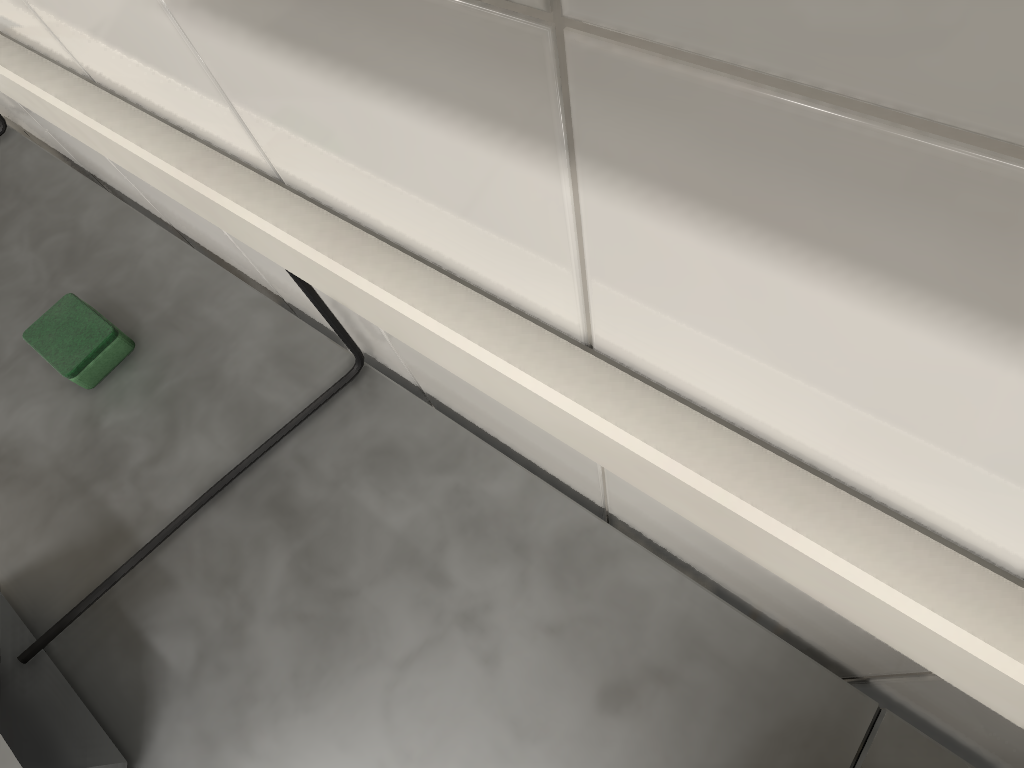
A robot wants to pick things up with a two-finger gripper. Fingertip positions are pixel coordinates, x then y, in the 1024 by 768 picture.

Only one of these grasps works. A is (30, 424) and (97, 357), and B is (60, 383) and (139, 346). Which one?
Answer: B

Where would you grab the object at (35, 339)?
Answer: [[52, 374], [118, 314]]

